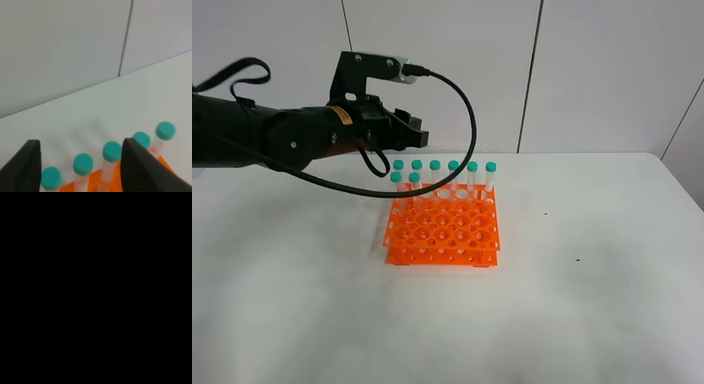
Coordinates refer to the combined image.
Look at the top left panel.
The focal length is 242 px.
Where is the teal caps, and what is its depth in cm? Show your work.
Position in the image: (83, 164)
Opposite edges: (83, 153), (83, 175)
Size in the image = 175 - 153 = 22 px
True size ≈ 2.2 cm
Distance from the camera = focal length × true size / size in the image = 242 × 2.2 / 22 = 24.2 cm
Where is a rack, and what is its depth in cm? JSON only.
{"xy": [95, 182], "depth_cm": 30.0}
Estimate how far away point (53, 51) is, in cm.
39.1
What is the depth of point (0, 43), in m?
0.337
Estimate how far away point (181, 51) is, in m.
0.575
